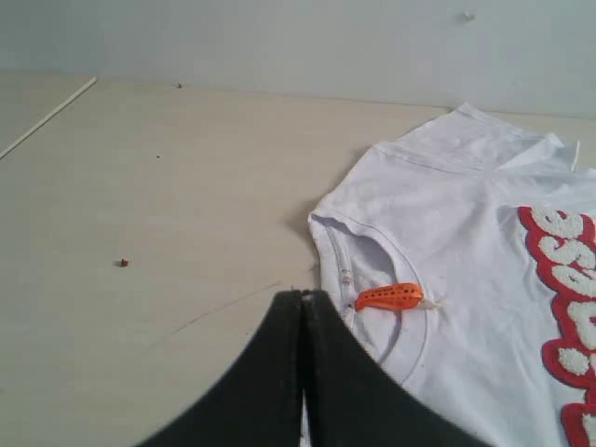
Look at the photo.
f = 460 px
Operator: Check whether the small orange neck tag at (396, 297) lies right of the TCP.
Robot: yes
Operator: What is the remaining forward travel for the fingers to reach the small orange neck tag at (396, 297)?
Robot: It's 19.0 cm.
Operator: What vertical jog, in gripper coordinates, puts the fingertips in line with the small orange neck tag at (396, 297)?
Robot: Shift 11.1 cm down.
